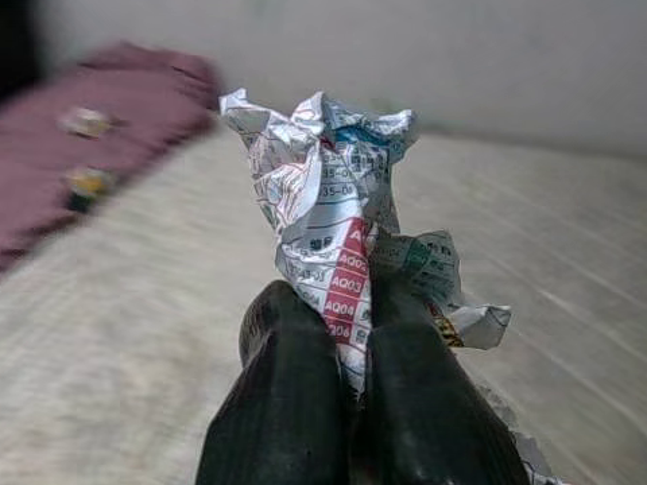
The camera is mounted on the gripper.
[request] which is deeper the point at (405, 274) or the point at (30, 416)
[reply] the point at (30, 416)
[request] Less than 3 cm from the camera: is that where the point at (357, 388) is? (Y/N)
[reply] N
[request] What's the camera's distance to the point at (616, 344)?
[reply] about 66.5 cm
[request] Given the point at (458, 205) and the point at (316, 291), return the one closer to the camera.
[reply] the point at (316, 291)
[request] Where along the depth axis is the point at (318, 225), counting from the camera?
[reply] about 8.7 cm
